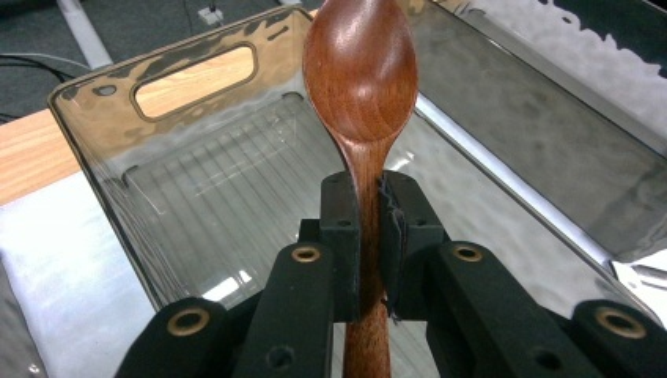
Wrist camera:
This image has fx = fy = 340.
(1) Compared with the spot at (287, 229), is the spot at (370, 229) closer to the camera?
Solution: Yes.
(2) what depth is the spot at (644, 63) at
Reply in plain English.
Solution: Looks like 286 millimeters.
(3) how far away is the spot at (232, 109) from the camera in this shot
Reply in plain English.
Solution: Approximately 259 millimeters.
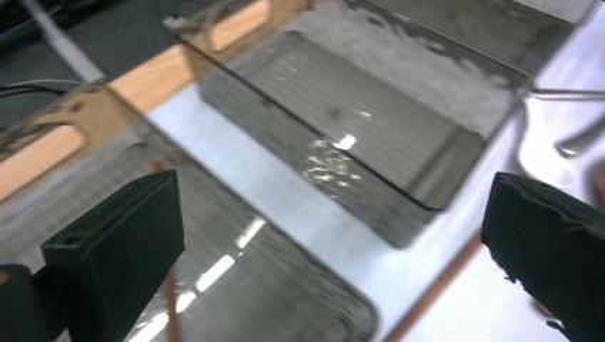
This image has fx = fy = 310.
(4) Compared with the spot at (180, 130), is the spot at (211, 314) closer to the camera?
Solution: Yes.
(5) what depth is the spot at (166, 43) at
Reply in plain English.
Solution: Looks like 1330 millimeters.
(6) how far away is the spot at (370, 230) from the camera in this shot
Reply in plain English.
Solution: Approximately 253 millimeters.
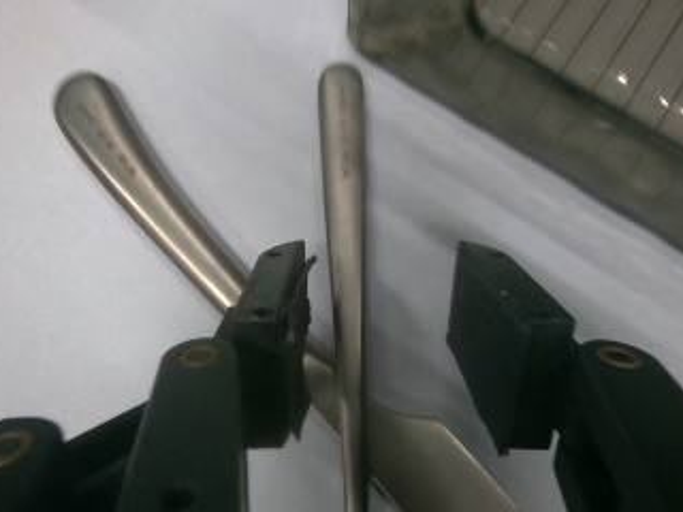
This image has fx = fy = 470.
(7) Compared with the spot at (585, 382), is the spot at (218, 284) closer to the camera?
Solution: No.
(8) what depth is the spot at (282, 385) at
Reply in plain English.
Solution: Looks like 73 millimeters.
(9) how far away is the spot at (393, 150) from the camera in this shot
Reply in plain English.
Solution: Approximately 134 millimeters.
